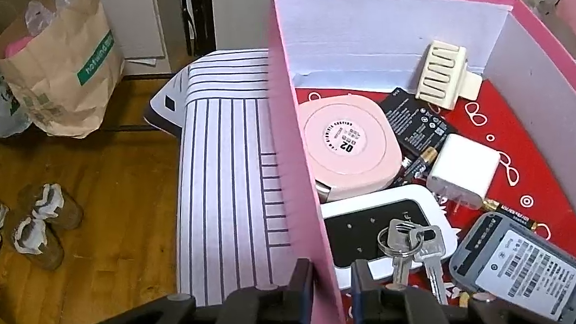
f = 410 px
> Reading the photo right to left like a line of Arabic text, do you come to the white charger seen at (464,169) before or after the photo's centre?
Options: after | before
before
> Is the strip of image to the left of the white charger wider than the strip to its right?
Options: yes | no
yes
